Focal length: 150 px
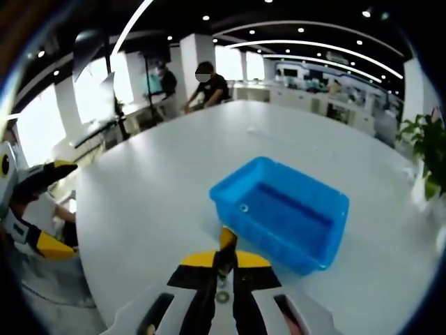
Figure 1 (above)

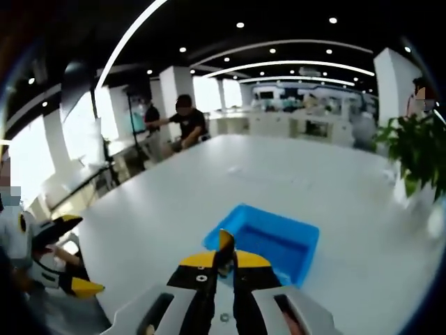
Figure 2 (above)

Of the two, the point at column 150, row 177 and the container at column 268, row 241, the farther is the point at column 150, row 177.
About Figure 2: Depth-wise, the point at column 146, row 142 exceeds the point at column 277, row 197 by 1.50 meters.
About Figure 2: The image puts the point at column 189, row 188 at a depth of 0.50 meters.
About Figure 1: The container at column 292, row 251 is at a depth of 0.13 meters.
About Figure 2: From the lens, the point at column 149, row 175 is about 0.65 meters away.
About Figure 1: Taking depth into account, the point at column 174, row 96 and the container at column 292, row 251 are 2.35 meters apart.
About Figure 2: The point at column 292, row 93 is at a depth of 4.05 meters.
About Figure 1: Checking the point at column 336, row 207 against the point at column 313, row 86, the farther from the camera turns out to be the point at column 313, row 86.
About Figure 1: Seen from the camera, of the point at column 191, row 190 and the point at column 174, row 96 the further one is the point at column 174, row 96.
